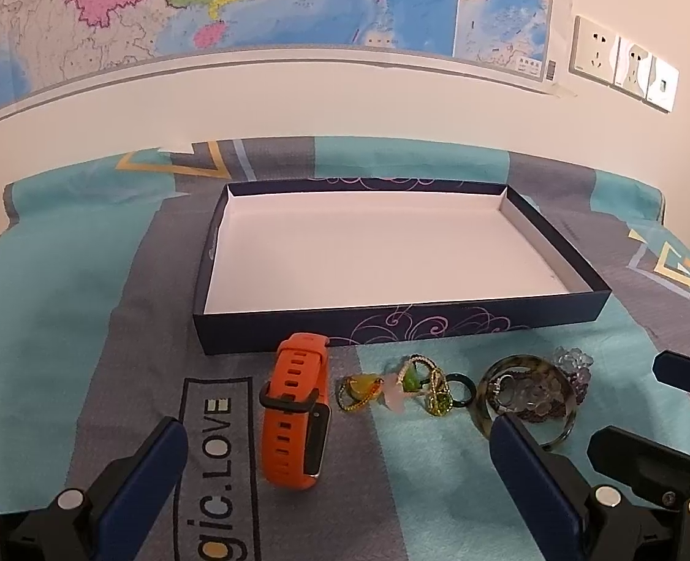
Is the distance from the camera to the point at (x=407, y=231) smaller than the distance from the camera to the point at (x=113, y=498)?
No
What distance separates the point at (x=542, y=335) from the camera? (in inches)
9.5 inches
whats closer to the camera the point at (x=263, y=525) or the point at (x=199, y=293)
The point at (x=263, y=525)
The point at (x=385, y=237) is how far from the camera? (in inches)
12.8 inches
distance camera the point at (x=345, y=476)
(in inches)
6.3 inches
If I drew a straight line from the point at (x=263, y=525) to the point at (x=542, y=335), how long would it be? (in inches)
8.5 inches
